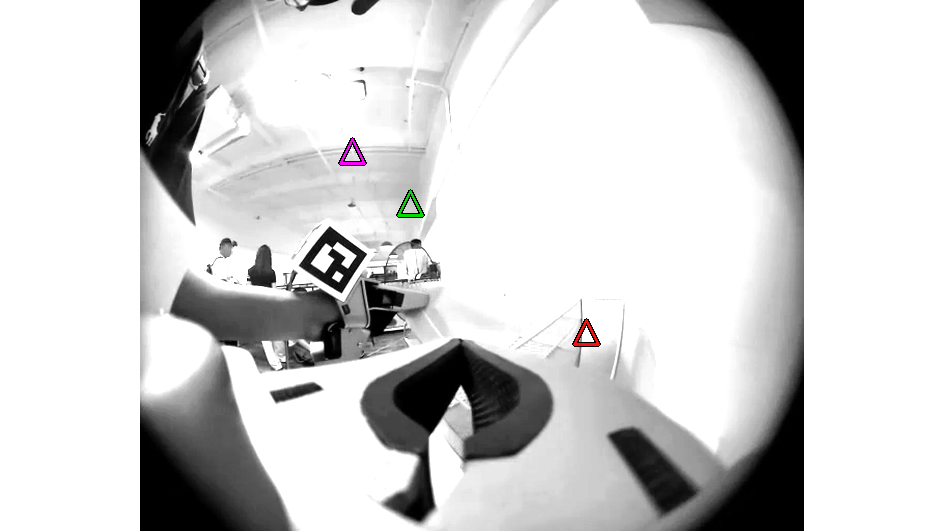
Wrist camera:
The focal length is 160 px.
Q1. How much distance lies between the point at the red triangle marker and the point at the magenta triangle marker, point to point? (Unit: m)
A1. It comes to 3.37 meters.

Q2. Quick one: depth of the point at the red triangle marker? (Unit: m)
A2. The point at the red triangle marker sits about 0.29 meters away.

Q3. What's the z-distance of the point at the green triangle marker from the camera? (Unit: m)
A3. The point at the green triangle marker sits about 4.25 meters away.

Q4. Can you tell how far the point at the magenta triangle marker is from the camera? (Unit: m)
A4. Around 1.87 meters.

